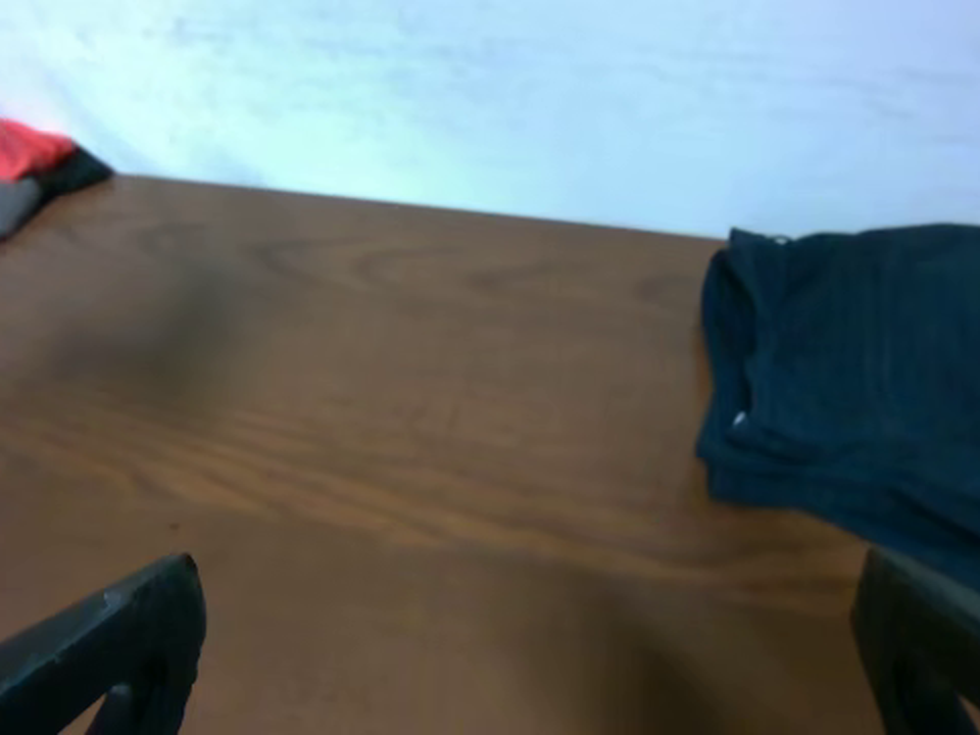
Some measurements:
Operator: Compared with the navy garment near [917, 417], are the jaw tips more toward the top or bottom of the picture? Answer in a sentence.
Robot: The jaw tips are closer to the bottom edge than the navy garment near [917, 417].
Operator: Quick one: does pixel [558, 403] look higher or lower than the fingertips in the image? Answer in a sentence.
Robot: In the image, pixel [558, 403] appears higher than the fingertips.
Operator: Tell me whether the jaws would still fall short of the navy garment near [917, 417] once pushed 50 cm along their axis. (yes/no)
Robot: No.
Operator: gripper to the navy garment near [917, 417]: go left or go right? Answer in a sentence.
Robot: From the hand's current position, the navy garment near [917, 417] is to the right.
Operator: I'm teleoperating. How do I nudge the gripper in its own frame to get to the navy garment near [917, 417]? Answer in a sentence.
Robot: Measured from the fingertips in the end effector's frame, the navy garment near [917, 417] lies 24.2 cm right, 12.7 cm down and 28.6 cm forward.
